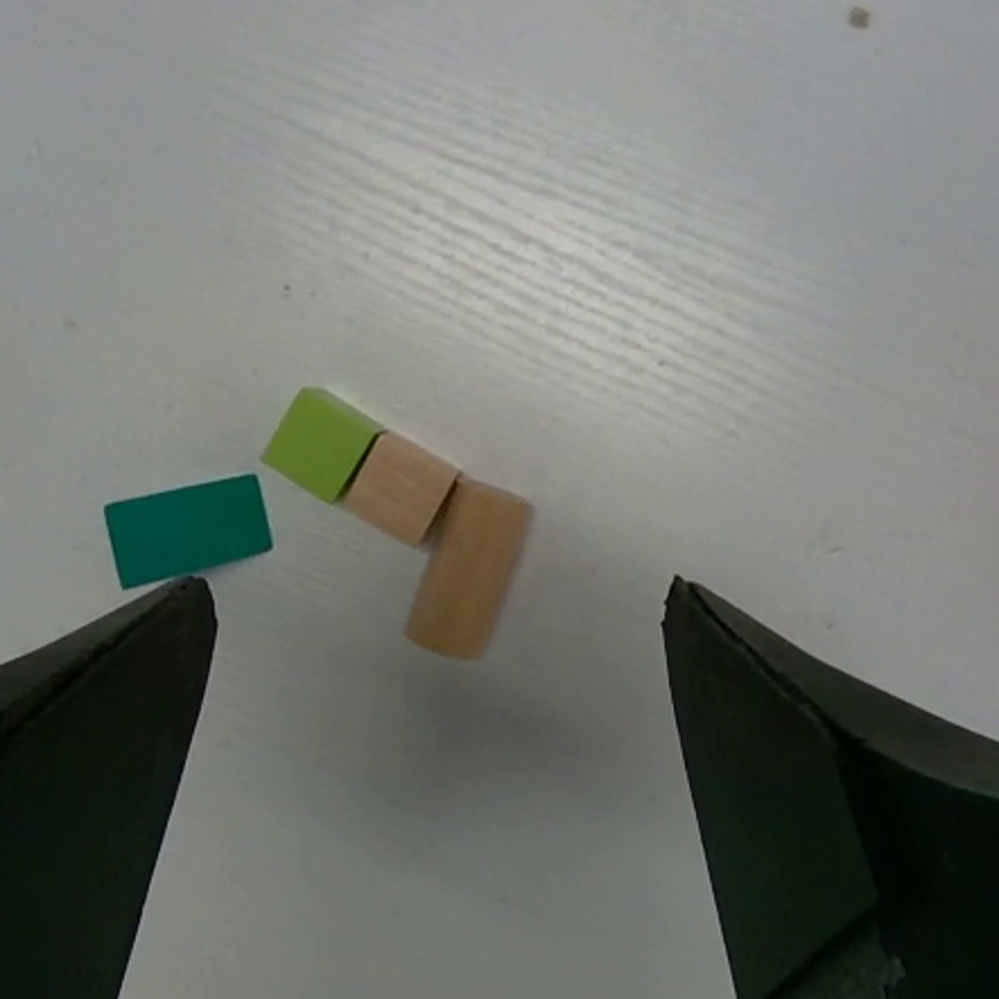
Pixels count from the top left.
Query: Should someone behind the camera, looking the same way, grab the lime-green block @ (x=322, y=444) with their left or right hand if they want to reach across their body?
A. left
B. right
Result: B
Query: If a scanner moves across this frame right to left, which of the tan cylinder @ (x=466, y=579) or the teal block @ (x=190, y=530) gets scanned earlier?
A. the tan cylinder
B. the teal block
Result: A
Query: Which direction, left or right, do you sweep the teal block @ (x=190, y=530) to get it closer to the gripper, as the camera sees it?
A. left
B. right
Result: B
